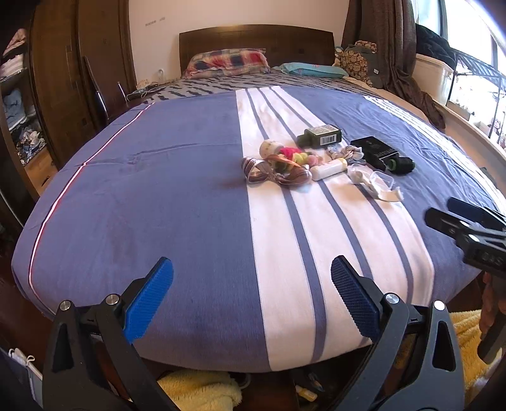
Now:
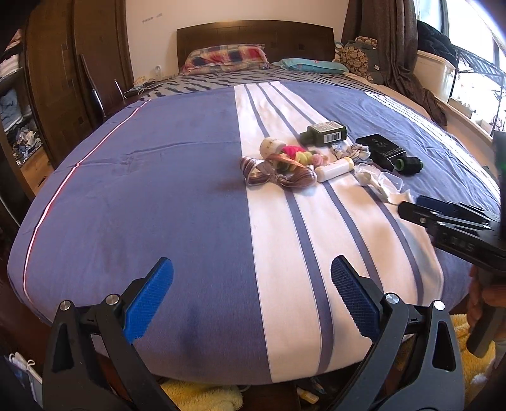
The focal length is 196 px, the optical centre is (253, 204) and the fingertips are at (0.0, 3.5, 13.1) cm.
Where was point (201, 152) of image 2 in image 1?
[204, 153]
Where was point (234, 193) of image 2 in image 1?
[235, 190]
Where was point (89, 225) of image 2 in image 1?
[98, 220]
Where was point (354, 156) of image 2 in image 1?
[348, 157]
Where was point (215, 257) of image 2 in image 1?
[218, 249]
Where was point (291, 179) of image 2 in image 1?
[288, 177]
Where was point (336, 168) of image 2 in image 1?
[331, 168]
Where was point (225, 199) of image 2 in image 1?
[227, 195]
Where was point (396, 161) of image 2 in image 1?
[388, 161]
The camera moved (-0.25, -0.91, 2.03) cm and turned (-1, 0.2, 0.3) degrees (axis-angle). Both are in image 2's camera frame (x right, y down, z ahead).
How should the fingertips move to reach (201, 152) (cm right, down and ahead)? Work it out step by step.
Same point in image 1: (204, 153)
Lens distortion: small
Without the rotation = (204, 153) rotated by (1, -0.2, -0.3) degrees = (203, 150)
Parallax in x = 203 - 201 = 2 px, too small to triangulate
Depth: about 29.8 cm
Right of the camera: about -8.4 cm
Down from the camera: about -8.3 cm
From the fingertips = (right, down, depth) - fingertips = (-8.4, -8.3, 29.8) - (0.0, 3.5, 13.1) = (-8.4, -11.8, 16.7) cm
Would the fingertips close on that exact spot? no
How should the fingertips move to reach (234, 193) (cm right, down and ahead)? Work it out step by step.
Same point in image 1: (235, 190)
Lens distortion: small
Without the rotation = (235, 190) rotated by (1, -0.2, -0.3) degrees = (234, 187)
Parallax in y = 187 - 193 = -6 px, too small to triangulate
Depth: about 22.3 cm
Right of the camera = (x - centre x) * depth / focal length = (234 - 253) * 22.3 / 196 = -2.2 cm
Down from the camera = (y - centre y) * depth / focal length = (193 - 204) * 22.3 / 196 = -1.3 cm
From the fingertips = (right, down, depth) - fingertips = (-2.2, -1.3, 22.3) - (0.0, 3.5, 13.1) = (-2.2, -4.8, 9.2) cm
Would the fingertips close on that exact spot? no
